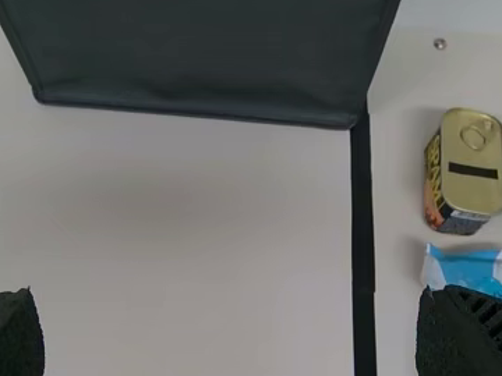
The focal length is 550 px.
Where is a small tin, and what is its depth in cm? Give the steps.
Position in the image: (465, 195)
Edges: (465, 109), (465, 234)
Size in the image = 234 - 109 = 125 px
Physical size ≈ 11.0 cm
Distance from the camera = focal length * physical size / size in the image = 550 * 11.0 / 125 = 48.4 cm
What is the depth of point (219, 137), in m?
0.497
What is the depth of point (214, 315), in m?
0.435
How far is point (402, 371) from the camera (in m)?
0.432
